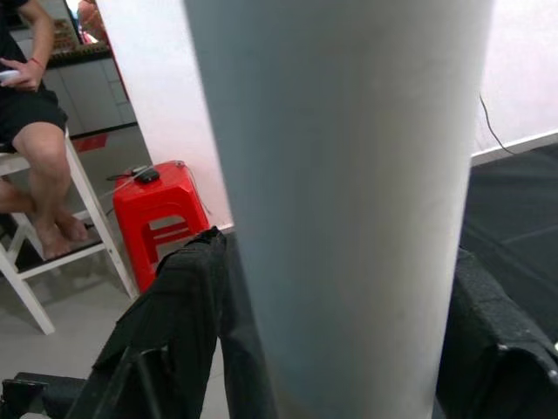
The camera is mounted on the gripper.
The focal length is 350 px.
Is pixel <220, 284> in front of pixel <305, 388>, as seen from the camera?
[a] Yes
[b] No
[b]
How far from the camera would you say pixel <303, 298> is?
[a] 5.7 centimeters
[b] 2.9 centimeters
[a]
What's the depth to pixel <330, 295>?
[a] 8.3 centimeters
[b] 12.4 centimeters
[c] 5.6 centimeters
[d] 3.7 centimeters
[c]
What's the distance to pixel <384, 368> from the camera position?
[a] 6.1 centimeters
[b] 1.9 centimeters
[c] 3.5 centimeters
[a]
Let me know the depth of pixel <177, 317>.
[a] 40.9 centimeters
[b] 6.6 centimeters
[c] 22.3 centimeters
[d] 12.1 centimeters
[b]
